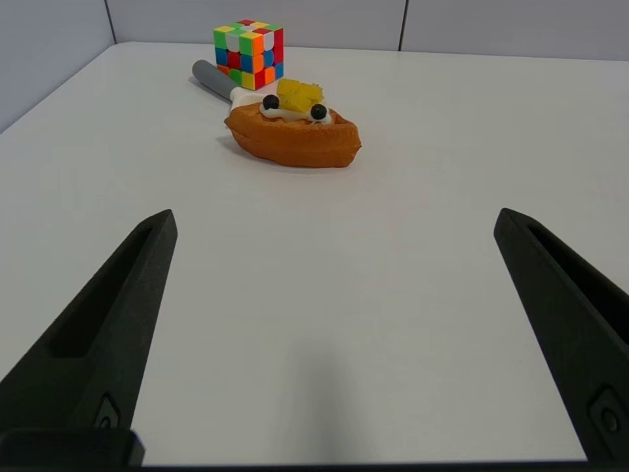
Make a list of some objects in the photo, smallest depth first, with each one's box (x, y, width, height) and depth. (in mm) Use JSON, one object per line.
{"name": "rubik's cube", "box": [214, 20, 70, 70], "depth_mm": 444}
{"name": "gray handled spatula", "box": [192, 60, 73, 49], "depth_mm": 457}

